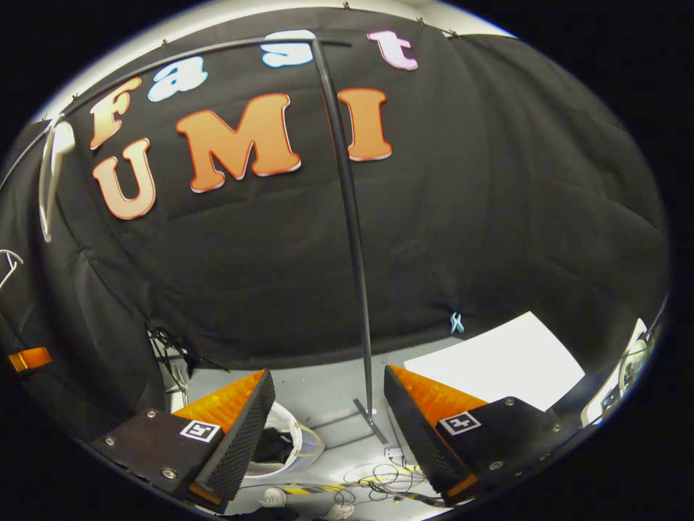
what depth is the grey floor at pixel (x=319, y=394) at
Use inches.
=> 40.4
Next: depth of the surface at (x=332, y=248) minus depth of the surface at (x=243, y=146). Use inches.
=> 9.7
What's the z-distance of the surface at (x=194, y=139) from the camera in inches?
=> 20.3
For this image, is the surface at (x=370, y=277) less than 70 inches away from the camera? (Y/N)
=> Y
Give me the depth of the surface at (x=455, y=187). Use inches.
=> 33.1
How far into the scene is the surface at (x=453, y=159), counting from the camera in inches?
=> 30.8
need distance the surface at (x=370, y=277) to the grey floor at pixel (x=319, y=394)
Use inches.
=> 30.3
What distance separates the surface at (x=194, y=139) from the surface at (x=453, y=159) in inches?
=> 37.5
